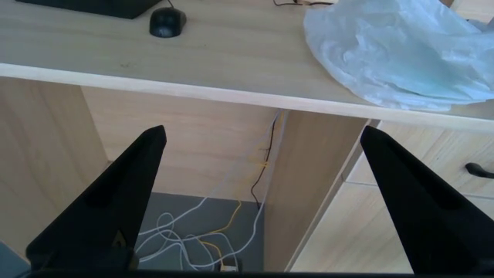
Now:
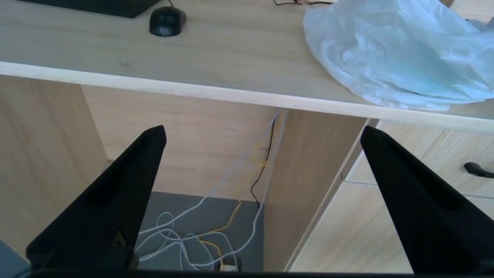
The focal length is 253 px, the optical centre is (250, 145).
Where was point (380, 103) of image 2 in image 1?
[381, 103]
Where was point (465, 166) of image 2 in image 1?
[466, 166]
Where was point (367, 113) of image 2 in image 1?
[368, 114]
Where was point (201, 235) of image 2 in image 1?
[201, 236]
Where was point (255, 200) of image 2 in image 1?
[256, 201]
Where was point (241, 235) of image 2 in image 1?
[242, 236]
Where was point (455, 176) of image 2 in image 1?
[456, 177]
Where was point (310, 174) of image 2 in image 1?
[311, 175]
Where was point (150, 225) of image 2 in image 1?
[150, 226]
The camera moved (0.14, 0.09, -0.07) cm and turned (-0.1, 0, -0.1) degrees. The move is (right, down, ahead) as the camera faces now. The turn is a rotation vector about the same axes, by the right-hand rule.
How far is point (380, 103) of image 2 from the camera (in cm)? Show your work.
Same point in image 1: (381, 103)
Lens distortion: small
With the camera's turn undone = (381, 103) rotated by (0.1, 0, 0.1) degrees = (381, 103)
Parallax in x = 381 − 380 = 1 px, too small to triangulate
Depth ≈ 36.6 cm
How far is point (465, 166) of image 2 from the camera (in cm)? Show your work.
Same point in image 1: (466, 166)
Lens distortion: small
With the camera's turn undone = (466, 166) rotated by (0.1, 0, 0.1) degrees = (466, 166)
Parallax in x = 466 − 465 = 1 px, too small to triangulate
Depth ≈ 43.7 cm
